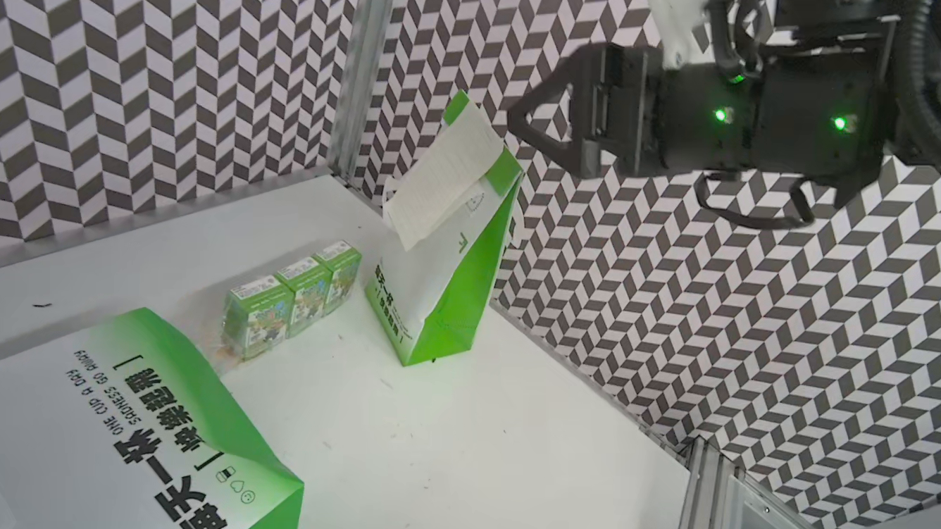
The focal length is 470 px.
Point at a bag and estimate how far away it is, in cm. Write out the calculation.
Pixel: (447, 212)
Opposite edges: (410, 364), (474, 105)
Span in pixels = √((474 - 410)² + (364 - 105)²) = 267 px
Physical span ≈ 27.8 cm
Distance = focal length × physical span / span in pixels = 470 × 27.8 / 267 = 48.9 cm
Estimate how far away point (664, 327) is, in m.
0.67
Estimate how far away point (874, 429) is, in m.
0.61
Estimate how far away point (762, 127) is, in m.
0.24
